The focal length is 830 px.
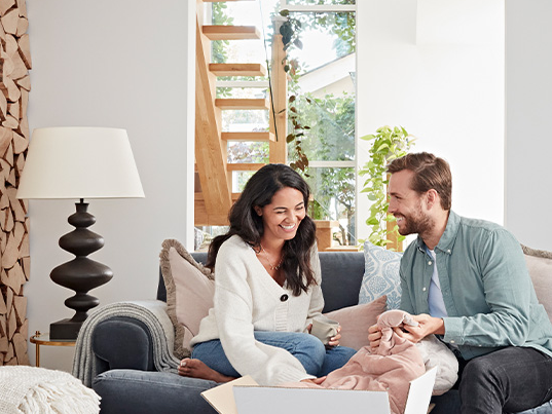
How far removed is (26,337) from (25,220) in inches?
22.1

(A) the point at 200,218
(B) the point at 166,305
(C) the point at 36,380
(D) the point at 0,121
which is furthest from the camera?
(A) the point at 200,218

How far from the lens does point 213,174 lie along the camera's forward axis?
615 centimetres

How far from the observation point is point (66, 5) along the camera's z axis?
165 inches

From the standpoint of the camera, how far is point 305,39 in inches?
273

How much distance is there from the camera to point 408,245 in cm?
278

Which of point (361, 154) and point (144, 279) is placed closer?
point (144, 279)

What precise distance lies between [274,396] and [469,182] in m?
5.44

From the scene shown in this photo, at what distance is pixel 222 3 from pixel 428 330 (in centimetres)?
517

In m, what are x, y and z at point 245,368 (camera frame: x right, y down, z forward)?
(-0.09, 0.48, 2.50)

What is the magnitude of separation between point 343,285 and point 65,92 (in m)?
1.85

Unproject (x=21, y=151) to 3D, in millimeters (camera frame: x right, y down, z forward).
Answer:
(-1205, -265, 4118)

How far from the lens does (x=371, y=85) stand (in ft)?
23.1

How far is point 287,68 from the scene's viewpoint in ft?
21.8

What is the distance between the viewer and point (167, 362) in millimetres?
2869

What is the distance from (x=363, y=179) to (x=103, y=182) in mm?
3665

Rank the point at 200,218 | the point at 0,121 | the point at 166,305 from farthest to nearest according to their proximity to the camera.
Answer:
1. the point at 200,218
2. the point at 0,121
3. the point at 166,305

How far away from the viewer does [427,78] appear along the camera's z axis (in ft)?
23.2

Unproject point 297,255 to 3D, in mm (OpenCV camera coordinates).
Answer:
(74, 161, 2770)

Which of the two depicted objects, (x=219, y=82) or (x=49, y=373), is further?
(x=219, y=82)

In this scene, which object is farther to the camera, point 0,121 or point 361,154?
point 361,154

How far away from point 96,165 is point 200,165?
8.71 ft

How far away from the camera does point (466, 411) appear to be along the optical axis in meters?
2.17
